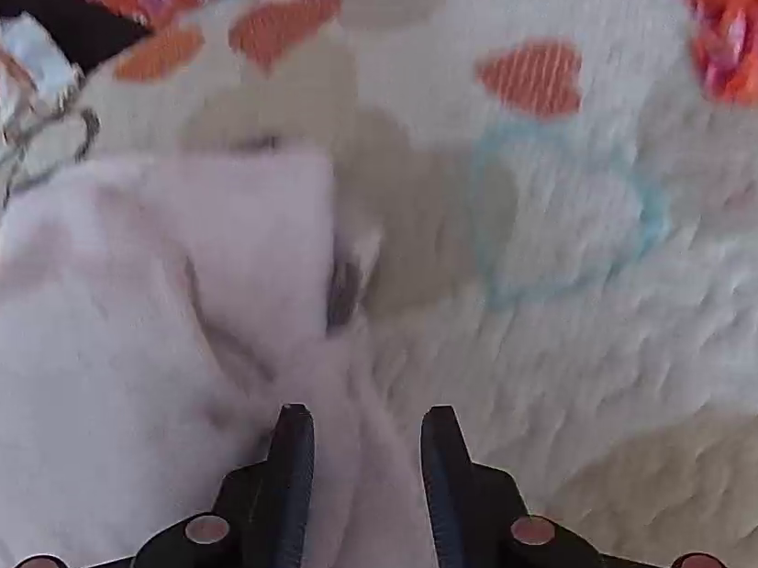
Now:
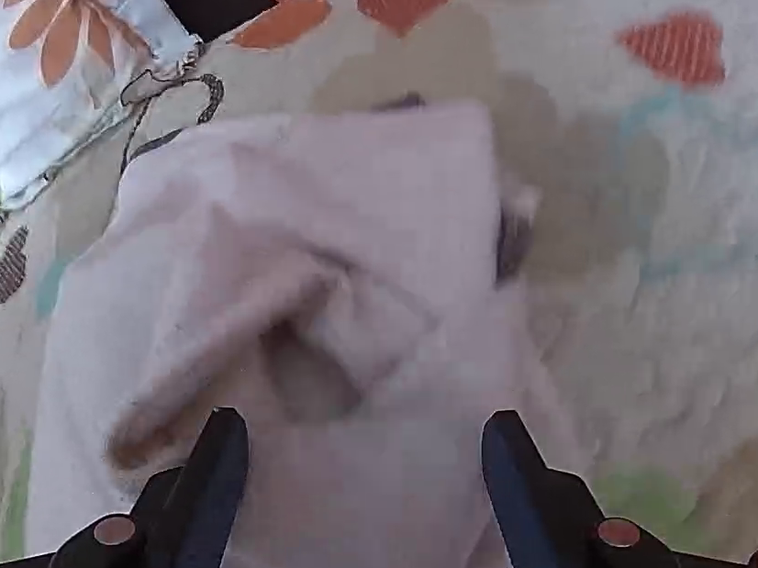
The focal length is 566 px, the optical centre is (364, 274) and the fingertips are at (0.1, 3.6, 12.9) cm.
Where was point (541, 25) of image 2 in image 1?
[403, 55]
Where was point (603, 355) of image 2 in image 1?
[446, 384]
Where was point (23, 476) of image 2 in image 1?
out of view
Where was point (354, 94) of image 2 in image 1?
[221, 126]
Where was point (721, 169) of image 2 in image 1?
[571, 197]
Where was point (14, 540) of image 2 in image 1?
out of view
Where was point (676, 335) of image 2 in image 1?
[520, 362]
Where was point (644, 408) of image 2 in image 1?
[487, 434]
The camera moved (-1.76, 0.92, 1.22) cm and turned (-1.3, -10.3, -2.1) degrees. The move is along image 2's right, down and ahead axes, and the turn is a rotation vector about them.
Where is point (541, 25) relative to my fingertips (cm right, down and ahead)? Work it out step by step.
In image 1: (403, 55)
Lens distortion: too large to triangulate
Estimated depth ≈ 27.6 cm
Right of the camera ≈ 9.7 cm
Down from the camera ≈ -13.6 cm
From the fingertips = (right, down, depth) − fingertips = (9.7, -13.6, 27.6) − (0.1, 3.6, 12.9) = (9.6, -17.2, 14.7) cm
Is that point where the fingertips would close? no
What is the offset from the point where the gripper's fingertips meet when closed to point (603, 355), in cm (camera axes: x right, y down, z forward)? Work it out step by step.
In image 1: (446, 384)
Lens distortion: too large to triangulate
Estimated depth ≈ 17.8 cm
Right of the camera ≈ 8.1 cm
Down from the camera ≈ 2.7 cm
From the fingertips = (right, down, depth) − fingertips = (8.1, 2.7, 17.8) − (0.1, 3.6, 12.9) = (8.0, -0.9, 4.9) cm
Is that point where the fingertips would close? no
